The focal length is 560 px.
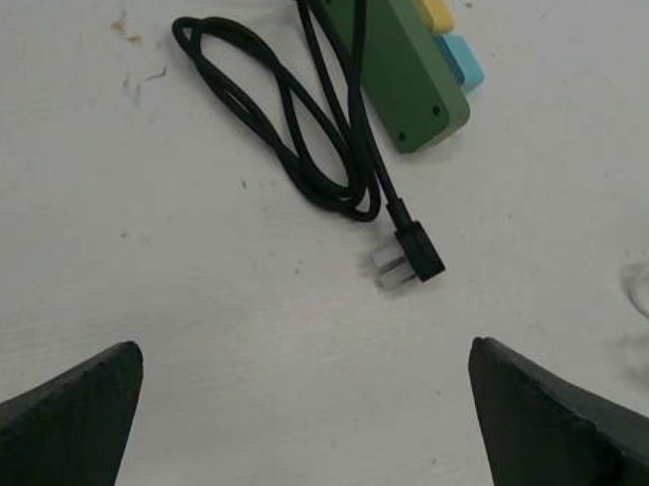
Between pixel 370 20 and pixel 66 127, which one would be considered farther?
pixel 370 20

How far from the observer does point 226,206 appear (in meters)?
0.343

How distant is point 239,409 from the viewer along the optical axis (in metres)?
0.307

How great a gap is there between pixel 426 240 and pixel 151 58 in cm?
20.9

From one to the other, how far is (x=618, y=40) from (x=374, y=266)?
329 millimetres

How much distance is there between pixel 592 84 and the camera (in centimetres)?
46.3

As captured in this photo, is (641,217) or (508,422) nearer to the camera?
(508,422)

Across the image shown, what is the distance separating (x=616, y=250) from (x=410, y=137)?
18.2 cm

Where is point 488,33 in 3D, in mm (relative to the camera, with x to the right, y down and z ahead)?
(132, -168, 450)

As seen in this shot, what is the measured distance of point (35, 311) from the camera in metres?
0.296

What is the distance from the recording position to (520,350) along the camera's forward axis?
36.4 centimetres

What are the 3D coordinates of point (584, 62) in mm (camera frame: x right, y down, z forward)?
(220, -153, 469)

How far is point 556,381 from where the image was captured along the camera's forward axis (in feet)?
0.344

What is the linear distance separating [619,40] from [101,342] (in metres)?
0.484

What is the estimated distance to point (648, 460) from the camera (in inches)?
2.69

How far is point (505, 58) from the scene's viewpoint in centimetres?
44.6

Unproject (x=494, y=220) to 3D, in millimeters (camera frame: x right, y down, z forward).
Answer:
(119, -16, 392)

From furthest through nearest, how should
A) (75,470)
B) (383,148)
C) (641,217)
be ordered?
(641,217), (383,148), (75,470)

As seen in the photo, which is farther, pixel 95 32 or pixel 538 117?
pixel 538 117

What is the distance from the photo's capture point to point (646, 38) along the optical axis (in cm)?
50.1

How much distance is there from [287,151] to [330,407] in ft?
0.519

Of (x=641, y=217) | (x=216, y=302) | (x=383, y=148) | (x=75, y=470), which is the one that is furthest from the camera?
(x=641, y=217)

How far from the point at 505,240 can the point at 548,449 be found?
310 millimetres
